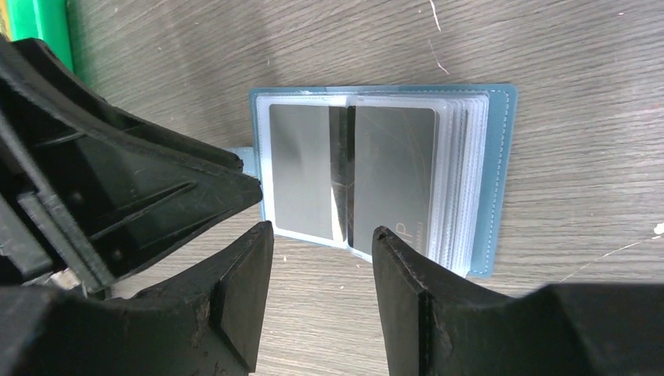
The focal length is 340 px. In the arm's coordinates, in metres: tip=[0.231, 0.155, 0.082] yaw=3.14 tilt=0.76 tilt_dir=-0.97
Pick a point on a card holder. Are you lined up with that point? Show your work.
Card holder: pixel (379, 156)
Where the gripper would land if it went straight down: (365, 202)
Gap right in the picture ≈ 0.008 m
Gap up in the picture ≈ 0.027 m
Picture right, in the arm's axes = (cos(yaw), sin(yaw)) = (cos(3.14), sin(3.14)) = (-1.000, 0.002)
Picture up, in the arm's axes = (-sin(yaw), cos(yaw)) = (-0.002, -1.000)
Move = gap right × picture right + gap up × picture up = 0.008 × (-1.000, 0.002) + 0.027 × (-0.002, -1.000) = (-0.008, -0.027) m
Goal = tip + move = (0.231, 0.155) + (-0.008, -0.027) = (0.223, 0.128) m
Length of the move = √((-0.008)² + (-0.027)²) = 0.028 m
Lined up (within 0.02 m)? 0.028 ≥ 0.02, so no
